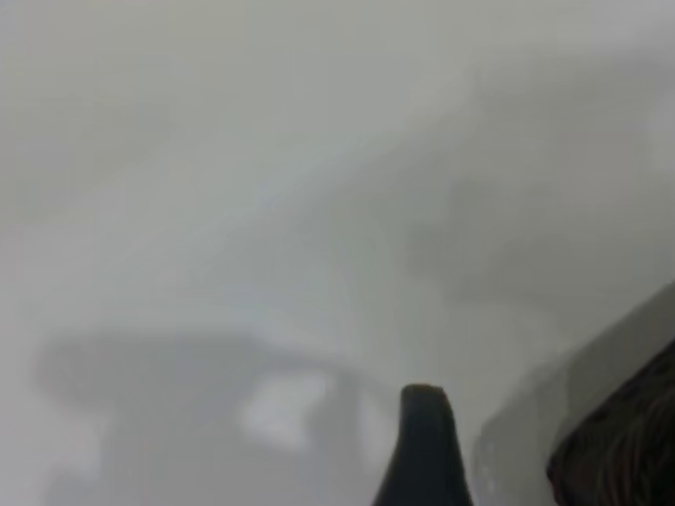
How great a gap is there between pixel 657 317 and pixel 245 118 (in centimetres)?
23.8

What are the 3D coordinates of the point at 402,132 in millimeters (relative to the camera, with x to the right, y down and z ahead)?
(34, -63, 385)

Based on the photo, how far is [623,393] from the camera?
358 millimetres

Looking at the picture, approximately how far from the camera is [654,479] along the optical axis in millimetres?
322

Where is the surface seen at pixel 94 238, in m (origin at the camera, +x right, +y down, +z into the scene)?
(-0.115, -0.007, 0.349)

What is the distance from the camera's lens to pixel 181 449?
335mm

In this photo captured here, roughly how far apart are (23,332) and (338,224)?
0.514ft

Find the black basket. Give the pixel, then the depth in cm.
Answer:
[650, 466], 32.3 cm

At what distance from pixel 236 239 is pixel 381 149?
0.090 metres

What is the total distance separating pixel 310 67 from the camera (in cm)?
38.5

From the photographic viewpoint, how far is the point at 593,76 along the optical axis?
410mm

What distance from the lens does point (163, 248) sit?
0.353 meters

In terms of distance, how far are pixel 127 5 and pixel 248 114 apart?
83mm

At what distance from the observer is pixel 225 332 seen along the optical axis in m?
0.349

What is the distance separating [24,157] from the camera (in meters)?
0.352
